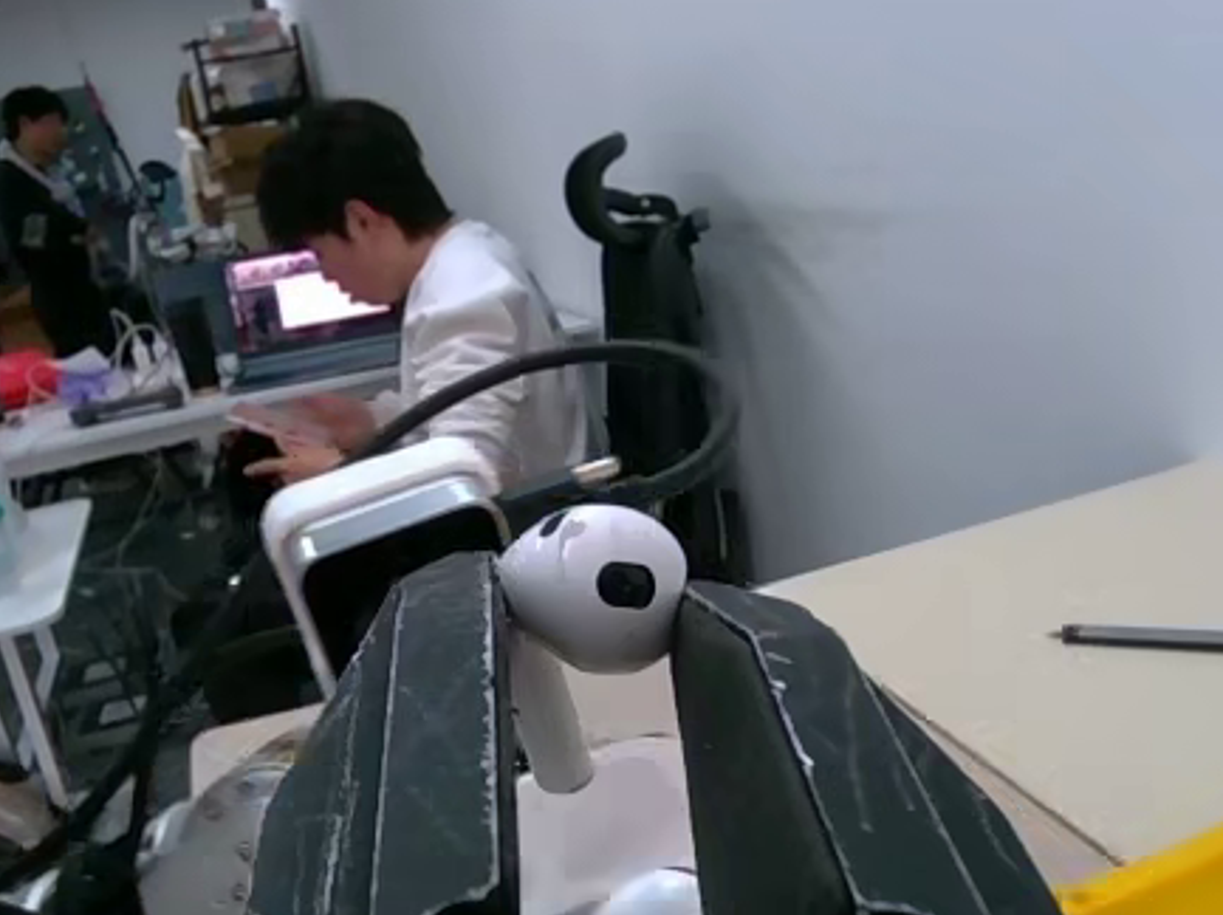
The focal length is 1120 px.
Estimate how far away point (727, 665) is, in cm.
8.2
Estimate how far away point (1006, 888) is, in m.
0.062
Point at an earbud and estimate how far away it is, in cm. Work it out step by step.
Position in the image: (597, 574)
Edge pixels: (593, 506), (593, 673)
Apparent span = 673 - 506 = 167 px
Physical span ~ 1.5 cm
Depth = focal length * physical span / apparent span = 1120 * 1.5 / 167 = 10.1 cm
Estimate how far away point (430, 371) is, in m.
1.392
